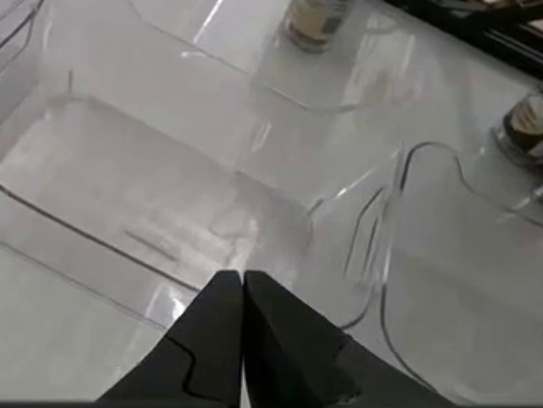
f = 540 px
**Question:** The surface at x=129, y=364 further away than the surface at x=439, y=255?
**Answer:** No

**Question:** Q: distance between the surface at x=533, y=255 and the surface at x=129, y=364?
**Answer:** 14.7in

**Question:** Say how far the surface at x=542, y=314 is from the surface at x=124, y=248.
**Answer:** 13.7in

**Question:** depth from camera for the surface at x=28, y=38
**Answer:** 16.7in

